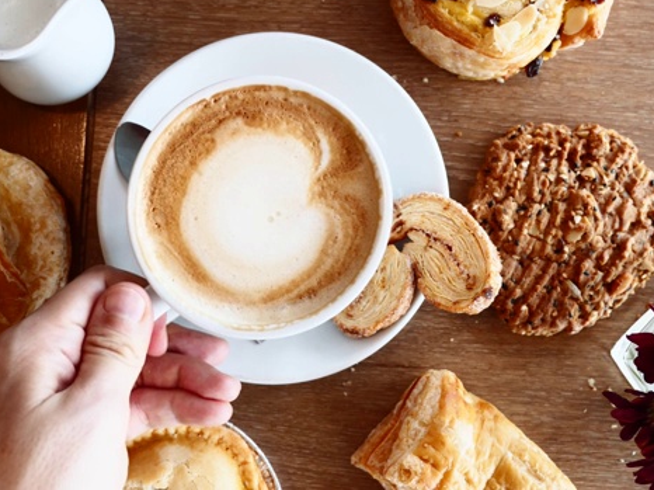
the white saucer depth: 0.597 m
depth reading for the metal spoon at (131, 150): 0.587 m
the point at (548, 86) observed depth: 0.646 m
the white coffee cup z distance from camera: 0.554 m
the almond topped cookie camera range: 0.628 m
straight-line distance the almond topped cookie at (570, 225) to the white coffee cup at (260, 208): 0.159 m
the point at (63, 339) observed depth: 0.527 m
